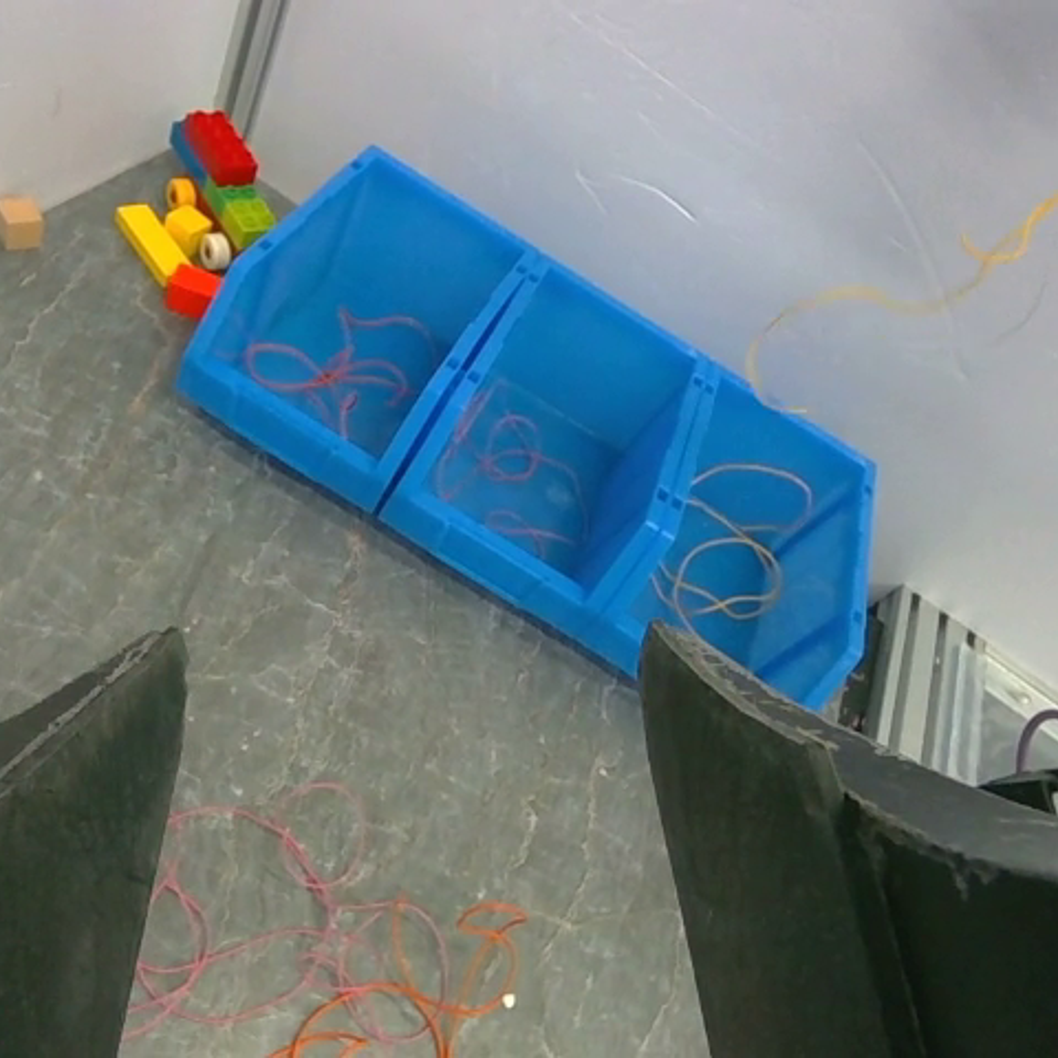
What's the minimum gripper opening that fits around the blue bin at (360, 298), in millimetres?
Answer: 152 millimetres
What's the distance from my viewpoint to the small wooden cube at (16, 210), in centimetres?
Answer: 65.3 centimetres
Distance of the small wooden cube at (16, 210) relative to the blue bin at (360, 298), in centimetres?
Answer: 26.1 centimetres
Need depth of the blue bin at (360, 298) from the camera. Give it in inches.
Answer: 30.3 inches
